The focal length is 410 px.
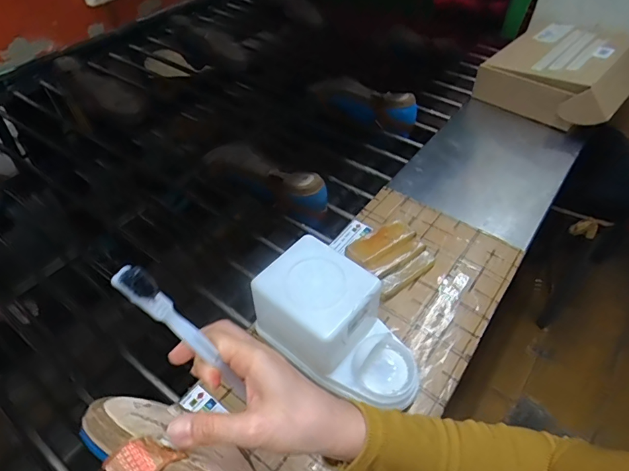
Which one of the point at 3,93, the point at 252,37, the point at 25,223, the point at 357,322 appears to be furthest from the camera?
the point at 252,37

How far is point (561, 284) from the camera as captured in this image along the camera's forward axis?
1511 millimetres

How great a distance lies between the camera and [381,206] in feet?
2.125

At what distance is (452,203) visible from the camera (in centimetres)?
68.3

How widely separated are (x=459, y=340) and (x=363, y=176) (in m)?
0.410

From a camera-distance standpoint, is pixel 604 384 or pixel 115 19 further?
pixel 604 384

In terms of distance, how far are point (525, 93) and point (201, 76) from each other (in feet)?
2.668

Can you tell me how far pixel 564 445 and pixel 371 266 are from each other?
0.275 metres

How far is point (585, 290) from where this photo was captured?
4.987 ft

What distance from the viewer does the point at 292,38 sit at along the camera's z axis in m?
1.236

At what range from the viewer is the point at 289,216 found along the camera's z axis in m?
0.722

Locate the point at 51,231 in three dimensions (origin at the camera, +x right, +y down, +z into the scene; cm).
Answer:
(-72.8, -1.2, 114.4)

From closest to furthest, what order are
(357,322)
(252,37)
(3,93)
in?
1. (357,322)
2. (3,93)
3. (252,37)

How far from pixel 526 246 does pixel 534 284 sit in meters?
1.019

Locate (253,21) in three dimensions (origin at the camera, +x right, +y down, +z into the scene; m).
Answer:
(-0.190, -0.663, 1.281)

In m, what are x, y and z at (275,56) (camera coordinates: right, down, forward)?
(-0.121, -0.550, 1.269)

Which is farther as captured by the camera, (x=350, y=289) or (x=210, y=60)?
(x=210, y=60)

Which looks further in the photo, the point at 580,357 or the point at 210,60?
the point at 580,357

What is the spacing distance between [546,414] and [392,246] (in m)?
1.022

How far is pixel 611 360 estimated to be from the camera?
145.1cm

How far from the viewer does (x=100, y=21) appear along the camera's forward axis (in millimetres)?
235

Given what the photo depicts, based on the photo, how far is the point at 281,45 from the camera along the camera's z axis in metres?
1.253

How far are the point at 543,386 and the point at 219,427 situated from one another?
54.64 inches
